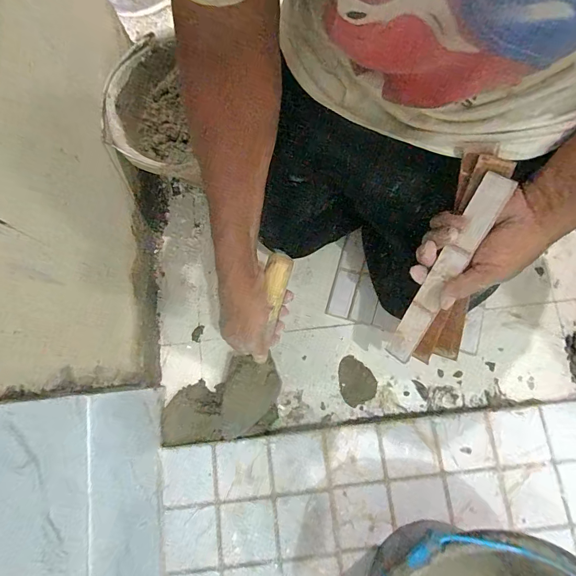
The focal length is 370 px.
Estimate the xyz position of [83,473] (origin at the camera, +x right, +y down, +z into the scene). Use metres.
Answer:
(-0.207, 0.188, 0.375)

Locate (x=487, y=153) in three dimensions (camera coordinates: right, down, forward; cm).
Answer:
(20.0, -13.4, 36.9)

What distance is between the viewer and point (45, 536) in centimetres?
31.5

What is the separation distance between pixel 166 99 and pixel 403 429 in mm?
643

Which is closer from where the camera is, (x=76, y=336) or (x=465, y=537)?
(x=465, y=537)

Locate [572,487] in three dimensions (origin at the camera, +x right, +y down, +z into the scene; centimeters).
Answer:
(40.8, 28.7, 53.2)

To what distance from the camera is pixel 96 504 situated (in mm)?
391

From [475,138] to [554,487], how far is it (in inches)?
19.77

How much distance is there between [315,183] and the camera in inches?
20.00

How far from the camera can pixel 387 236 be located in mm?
502

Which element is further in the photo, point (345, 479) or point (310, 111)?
point (345, 479)

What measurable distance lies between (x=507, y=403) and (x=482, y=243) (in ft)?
1.068

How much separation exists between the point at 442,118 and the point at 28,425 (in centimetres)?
50.2

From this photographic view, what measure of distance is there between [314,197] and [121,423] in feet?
1.281

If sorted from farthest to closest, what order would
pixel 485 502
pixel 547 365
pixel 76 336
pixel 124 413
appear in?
pixel 547 365
pixel 485 502
pixel 124 413
pixel 76 336

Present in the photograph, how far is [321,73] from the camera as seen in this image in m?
0.425

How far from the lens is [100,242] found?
49.9 cm

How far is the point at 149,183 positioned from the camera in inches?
26.96

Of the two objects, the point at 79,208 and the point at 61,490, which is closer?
the point at 61,490

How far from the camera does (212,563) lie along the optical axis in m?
0.519

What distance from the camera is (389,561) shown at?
50.8 cm

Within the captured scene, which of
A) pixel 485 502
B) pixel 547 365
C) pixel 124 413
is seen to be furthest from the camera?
pixel 547 365

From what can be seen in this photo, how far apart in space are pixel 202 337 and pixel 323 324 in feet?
0.679
